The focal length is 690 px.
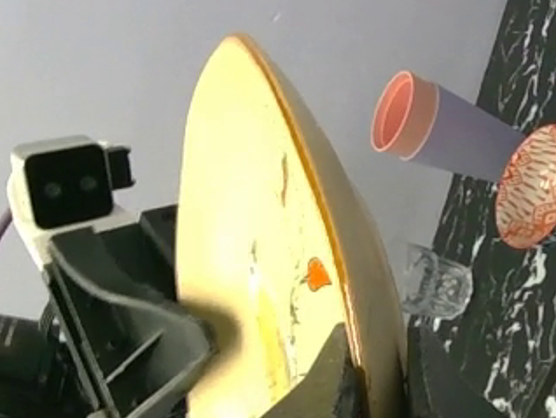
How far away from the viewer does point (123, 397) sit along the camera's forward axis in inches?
12.34

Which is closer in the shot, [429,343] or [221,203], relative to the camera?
[429,343]

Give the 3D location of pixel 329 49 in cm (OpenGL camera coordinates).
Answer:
(6.4, 19.3, -84.6)

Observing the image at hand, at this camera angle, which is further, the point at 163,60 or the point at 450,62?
the point at 450,62

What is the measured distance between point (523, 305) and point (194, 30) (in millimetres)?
475

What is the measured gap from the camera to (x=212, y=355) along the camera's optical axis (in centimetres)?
26.7

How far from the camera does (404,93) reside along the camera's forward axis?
0.701 metres

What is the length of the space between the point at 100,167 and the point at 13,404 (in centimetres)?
13.8

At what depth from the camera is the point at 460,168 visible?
719 mm

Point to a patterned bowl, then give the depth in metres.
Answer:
(537, 189), 0.612 metres

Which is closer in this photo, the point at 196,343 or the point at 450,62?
the point at 196,343

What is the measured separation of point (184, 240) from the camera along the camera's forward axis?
285 mm

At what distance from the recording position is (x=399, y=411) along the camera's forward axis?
118 millimetres

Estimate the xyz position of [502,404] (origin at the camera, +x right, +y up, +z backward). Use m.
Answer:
(0.217, -0.190, -0.632)

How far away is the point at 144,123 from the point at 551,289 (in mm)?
479

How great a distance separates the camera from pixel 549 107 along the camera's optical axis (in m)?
0.707

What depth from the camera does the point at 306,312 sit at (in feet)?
0.660

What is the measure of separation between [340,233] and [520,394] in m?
0.557
